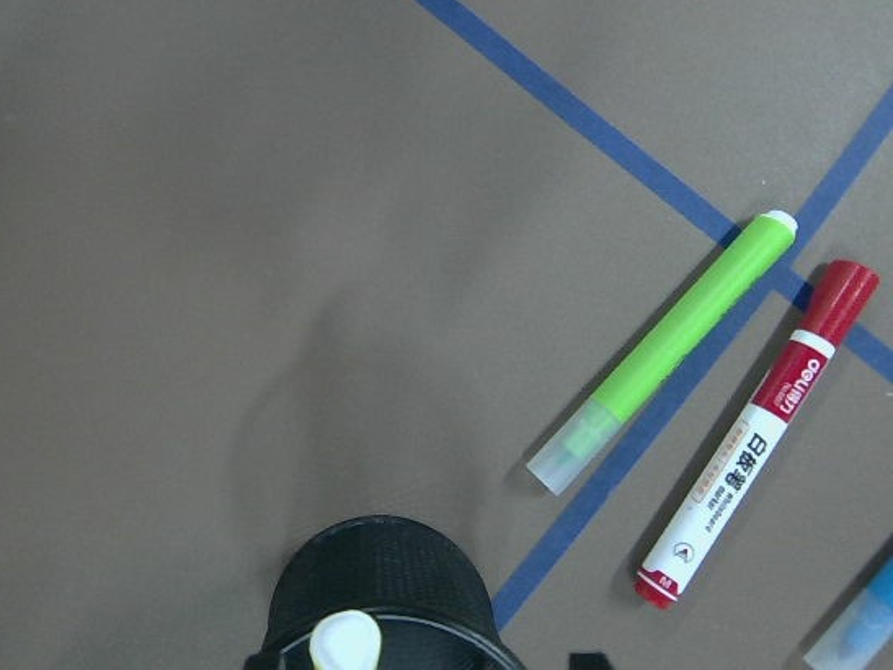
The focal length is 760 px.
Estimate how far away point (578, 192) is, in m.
0.288
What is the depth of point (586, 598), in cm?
28.1
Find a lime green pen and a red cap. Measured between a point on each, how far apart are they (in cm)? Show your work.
Lime green pen: pixel (644, 368), depth ≈ 27.4 cm
Red cap: pixel (848, 285), depth ≈ 27.6 cm
Gap in the image plane ≈ 8.1 cm
Depth gap = 27.6 − 27.4 = 0.2 cm
Distance = √(gap in the image plane² + depth gap²) = √(8.1² + 0.2²) = 8.1 cm
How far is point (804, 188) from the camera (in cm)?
28.9
